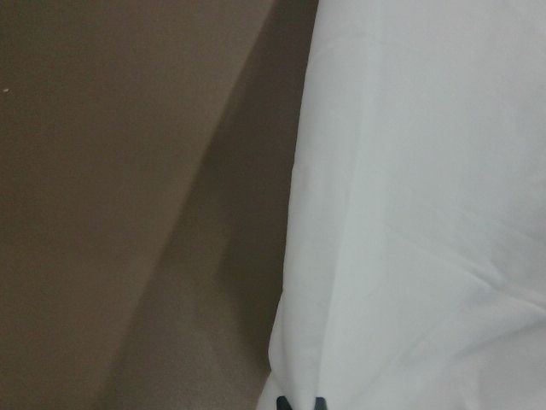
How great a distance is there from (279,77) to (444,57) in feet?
0.353

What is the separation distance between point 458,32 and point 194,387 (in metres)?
0.267

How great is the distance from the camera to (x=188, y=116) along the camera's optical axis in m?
0.214

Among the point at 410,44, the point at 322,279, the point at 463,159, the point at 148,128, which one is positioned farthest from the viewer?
the point at 463,159

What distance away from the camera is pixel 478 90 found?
256mm

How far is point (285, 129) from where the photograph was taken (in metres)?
0.229

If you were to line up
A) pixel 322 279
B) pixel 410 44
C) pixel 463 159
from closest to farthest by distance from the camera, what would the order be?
pixel 322 279, pixel 410 44, pixel 463 159

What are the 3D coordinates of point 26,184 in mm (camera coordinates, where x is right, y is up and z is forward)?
(-121, 11, 195)

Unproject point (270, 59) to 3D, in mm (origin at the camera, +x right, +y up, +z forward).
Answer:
(-2, 83, 224)

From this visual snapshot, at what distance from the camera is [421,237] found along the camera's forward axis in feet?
0.894

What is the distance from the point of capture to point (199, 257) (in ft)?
0.719

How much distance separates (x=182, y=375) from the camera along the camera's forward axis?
0.220 meters

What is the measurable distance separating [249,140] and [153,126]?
0.052 m

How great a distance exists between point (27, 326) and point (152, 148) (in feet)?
0.357

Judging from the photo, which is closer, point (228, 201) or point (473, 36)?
point (228, 201)

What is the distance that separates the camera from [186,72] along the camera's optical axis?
0.213 m

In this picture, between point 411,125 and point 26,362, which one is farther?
point 411,125

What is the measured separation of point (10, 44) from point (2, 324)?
13.6 cm

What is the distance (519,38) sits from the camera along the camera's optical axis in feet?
0.864

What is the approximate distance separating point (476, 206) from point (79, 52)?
10.47 inches

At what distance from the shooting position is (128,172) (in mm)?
207

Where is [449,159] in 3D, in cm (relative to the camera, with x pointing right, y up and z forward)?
(11.6, 3.2, 26.1)

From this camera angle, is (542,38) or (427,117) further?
(542,38)
